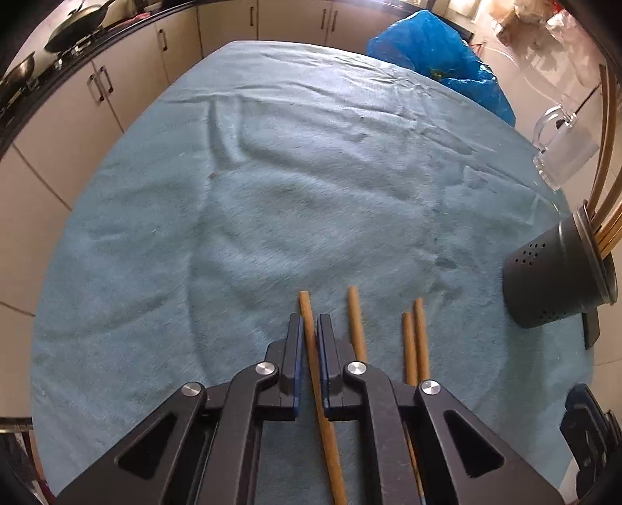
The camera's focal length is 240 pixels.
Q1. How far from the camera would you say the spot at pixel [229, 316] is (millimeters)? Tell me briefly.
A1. Looks like 125 millimeters.

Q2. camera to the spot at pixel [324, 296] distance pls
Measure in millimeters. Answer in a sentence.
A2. It's 136 millimeters away.

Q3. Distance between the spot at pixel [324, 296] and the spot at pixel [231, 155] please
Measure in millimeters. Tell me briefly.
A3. ~127 millimeters

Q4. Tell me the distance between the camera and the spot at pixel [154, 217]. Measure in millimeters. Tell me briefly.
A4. Approximately 140 millimeters.

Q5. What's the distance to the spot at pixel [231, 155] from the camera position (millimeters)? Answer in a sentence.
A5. Its depth is about 167 millimeters.

